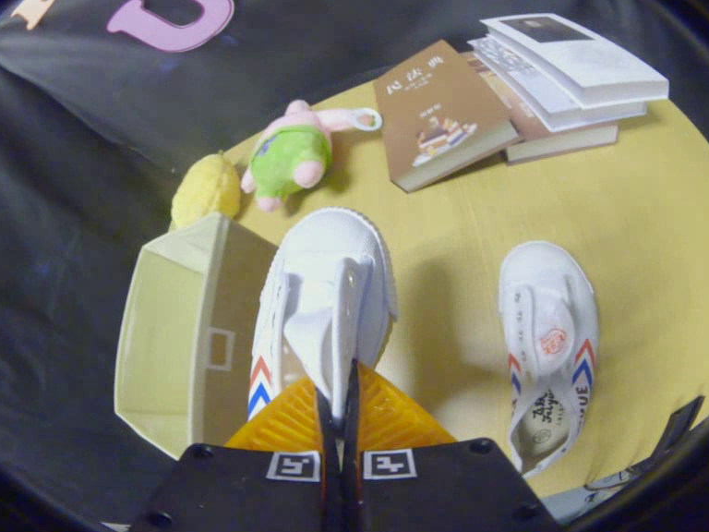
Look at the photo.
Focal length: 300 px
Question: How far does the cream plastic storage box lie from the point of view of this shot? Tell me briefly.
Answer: Around 37.1 centimeters.

